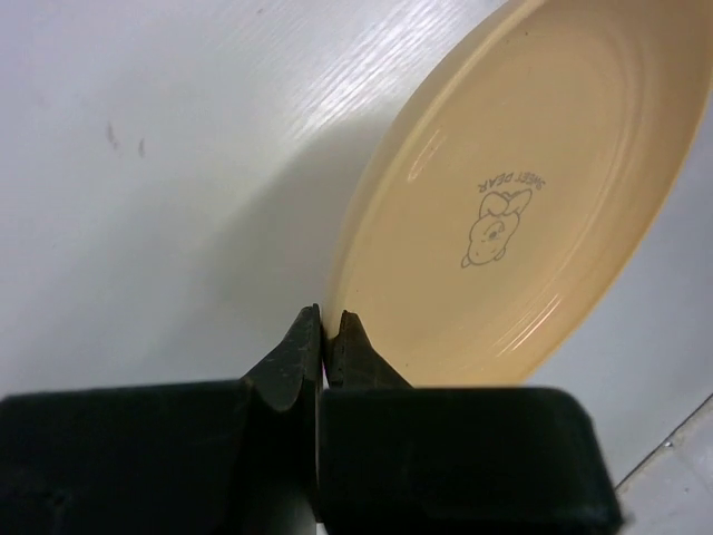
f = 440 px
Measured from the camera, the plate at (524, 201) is 18.6 centimeters away.
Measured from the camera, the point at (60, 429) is 3.3 centimeters away.
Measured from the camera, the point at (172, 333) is 27.6 centimeters away.
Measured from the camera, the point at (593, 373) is 35.3 centimeters away.
